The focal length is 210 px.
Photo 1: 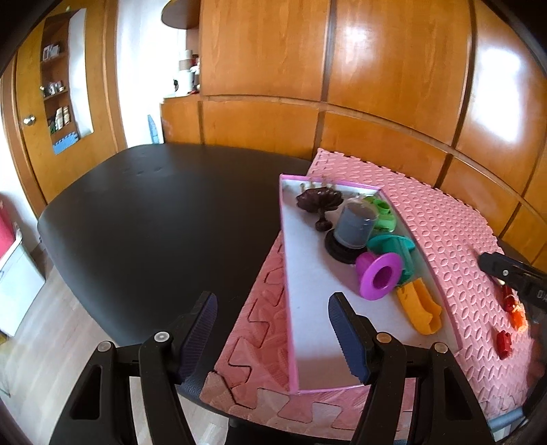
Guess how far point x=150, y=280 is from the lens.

9.2 inches

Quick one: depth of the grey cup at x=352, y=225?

8.5 inches

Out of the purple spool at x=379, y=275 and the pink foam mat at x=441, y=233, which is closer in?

the purple spool

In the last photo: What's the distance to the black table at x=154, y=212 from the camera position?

13.4 inches

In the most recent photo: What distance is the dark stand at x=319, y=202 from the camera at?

10.4 inches

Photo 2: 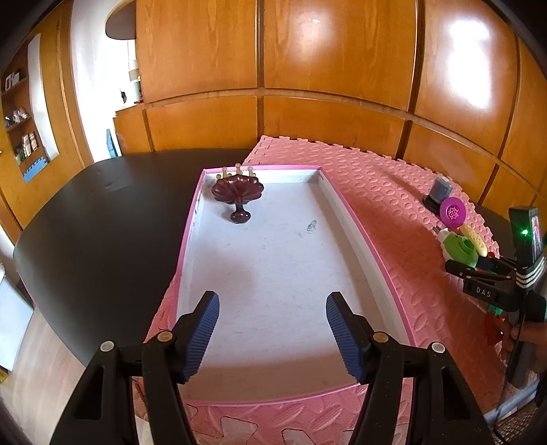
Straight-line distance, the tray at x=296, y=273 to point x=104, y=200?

18.4 inches

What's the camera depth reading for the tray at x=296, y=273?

8.2 inches

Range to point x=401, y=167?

16.7 inches

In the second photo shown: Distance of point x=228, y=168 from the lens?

11.8 inches

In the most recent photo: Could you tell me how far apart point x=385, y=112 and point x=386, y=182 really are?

8.2 inches

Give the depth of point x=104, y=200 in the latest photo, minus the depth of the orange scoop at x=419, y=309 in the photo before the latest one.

7.8 inches

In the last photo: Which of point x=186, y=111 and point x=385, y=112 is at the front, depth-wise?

point x=385, y=112

